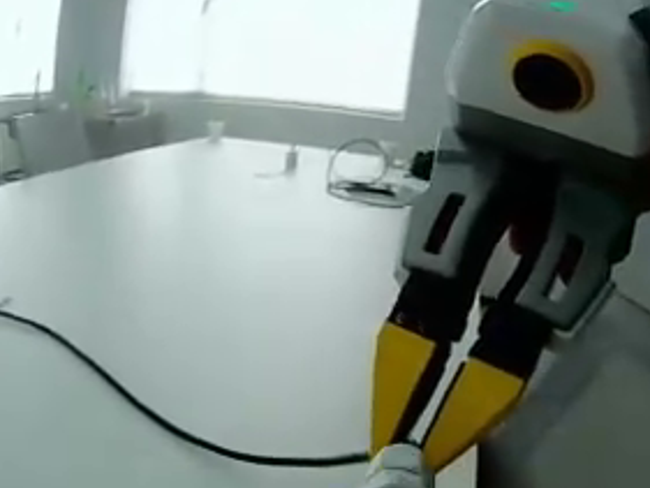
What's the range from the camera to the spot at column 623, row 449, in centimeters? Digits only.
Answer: 25.2
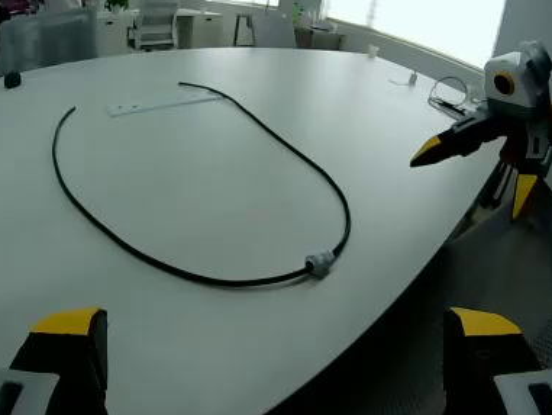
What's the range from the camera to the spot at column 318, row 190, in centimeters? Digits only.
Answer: 45.8
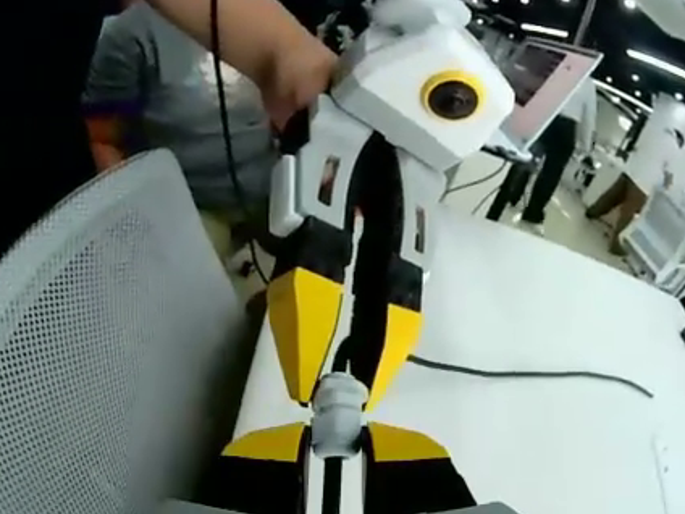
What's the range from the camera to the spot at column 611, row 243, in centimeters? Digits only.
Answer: 273.5
